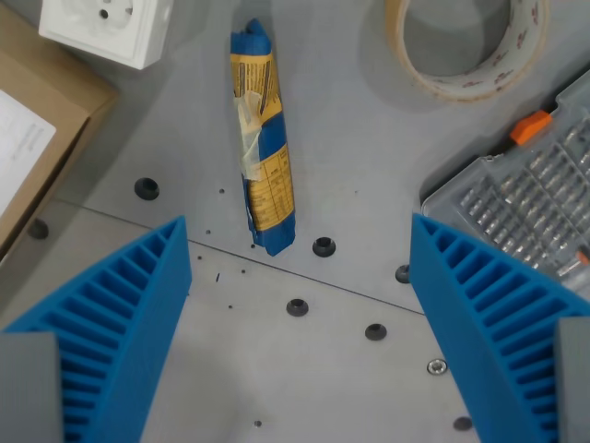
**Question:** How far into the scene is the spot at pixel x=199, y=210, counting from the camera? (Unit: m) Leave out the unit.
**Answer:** 0.419

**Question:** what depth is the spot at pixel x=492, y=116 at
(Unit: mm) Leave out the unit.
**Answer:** 387

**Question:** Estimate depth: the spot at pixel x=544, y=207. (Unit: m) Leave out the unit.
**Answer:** 0.397

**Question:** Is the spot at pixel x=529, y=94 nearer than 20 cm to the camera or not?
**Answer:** no

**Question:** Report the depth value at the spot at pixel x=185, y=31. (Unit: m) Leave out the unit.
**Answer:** 0.363

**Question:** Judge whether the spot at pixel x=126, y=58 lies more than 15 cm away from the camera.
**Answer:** yes

